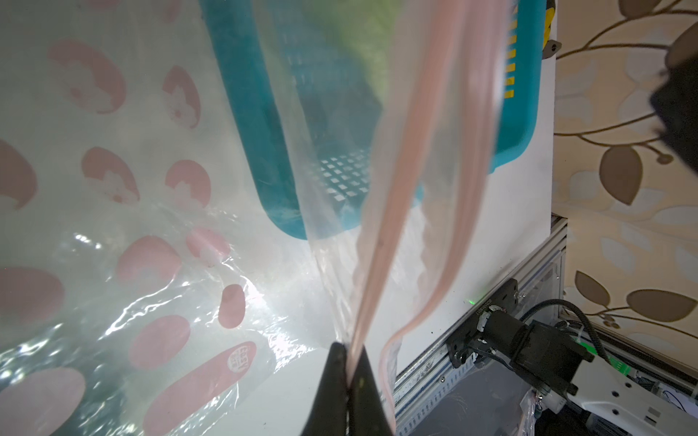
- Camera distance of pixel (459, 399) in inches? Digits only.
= 19.1
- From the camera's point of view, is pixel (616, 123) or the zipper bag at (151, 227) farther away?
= pixel (616, 123)
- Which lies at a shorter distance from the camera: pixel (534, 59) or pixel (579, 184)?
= pixel (534, 59)
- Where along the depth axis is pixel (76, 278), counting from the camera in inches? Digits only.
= 6.9
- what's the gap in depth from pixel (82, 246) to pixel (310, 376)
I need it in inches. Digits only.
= 4.9
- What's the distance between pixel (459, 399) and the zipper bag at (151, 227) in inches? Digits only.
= 23.1
